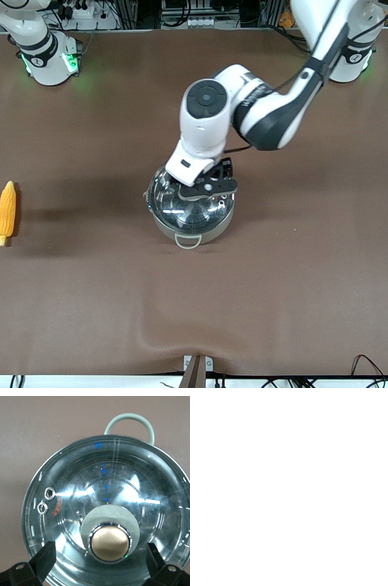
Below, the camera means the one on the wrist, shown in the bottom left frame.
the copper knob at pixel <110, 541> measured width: 0.04 meters
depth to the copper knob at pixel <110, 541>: 0.15 meters
